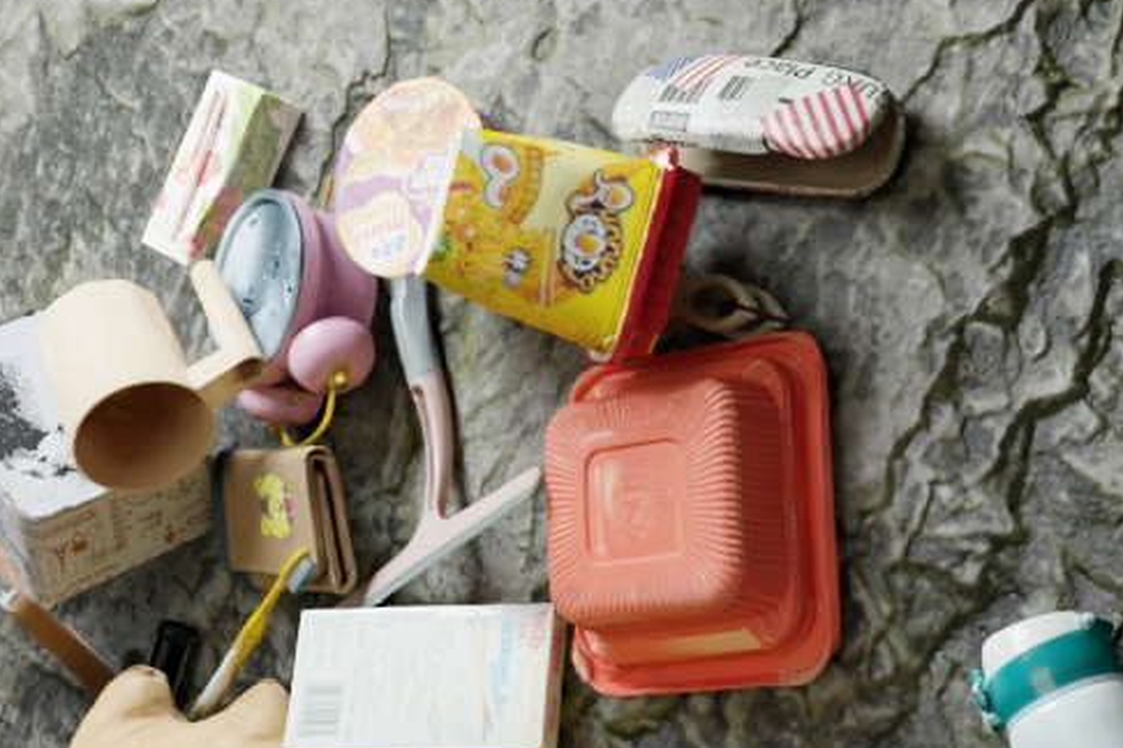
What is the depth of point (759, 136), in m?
1.07
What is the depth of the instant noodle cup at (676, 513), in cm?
110.4
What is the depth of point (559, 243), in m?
1.03
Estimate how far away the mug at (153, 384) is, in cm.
124.6
